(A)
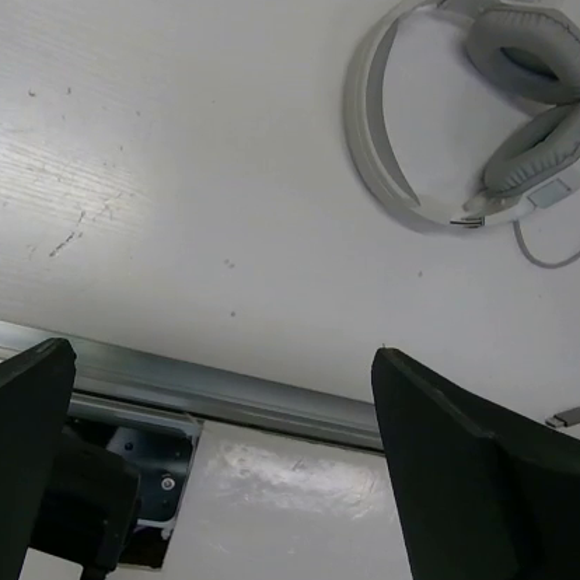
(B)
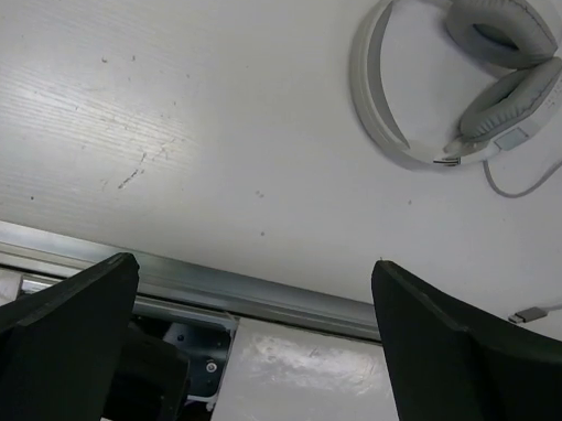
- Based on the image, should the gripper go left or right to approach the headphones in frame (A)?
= right
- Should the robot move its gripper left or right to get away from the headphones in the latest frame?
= left
